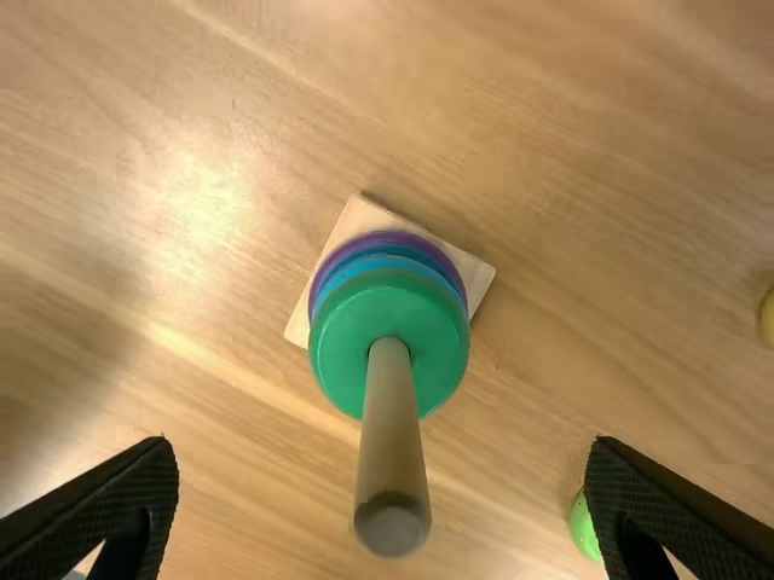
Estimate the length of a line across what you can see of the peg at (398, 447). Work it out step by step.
True size ~ 1.3 cm
Edge pixels: (359, 447), (421, 447)
Size in pixels = 421 - 359 = 62 px
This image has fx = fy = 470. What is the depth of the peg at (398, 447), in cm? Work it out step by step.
Depth = focal length * true size / size in pixels = 470 * 1.3 / 62 = 9.9 cm
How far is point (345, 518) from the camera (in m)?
0.294
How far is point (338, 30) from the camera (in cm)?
23.1
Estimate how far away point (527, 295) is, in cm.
26.0
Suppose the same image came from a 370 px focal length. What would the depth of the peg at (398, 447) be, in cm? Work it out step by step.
Depth = focal length * true size / size in pixels = 370 * 1.3 / 62 = 7.8 cm
